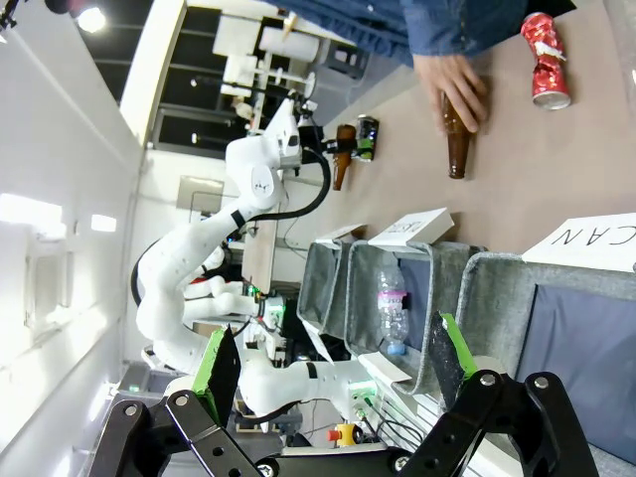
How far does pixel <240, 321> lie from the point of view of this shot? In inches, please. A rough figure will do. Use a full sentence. Pixel <240, 321> lies at roughly 90 inches from the camera.
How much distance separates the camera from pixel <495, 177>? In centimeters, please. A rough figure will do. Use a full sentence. The z-distance from the camera to pixel <495, 177> is 49 centimeters.
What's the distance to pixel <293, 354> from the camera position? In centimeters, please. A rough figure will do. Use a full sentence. In camera coordinates, pixel <293, 354> has a depth of 208 centimeters.
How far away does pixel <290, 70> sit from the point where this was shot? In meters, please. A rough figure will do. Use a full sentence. From the viewpoint of this photo, pixel <290, 70> is 5.38 meters away.
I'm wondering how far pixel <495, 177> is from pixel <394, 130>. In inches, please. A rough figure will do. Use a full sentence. distance from pixel <394, 130> to pixel <495, 177> is roughly 14 inches
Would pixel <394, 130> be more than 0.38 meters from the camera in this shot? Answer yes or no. Yes.
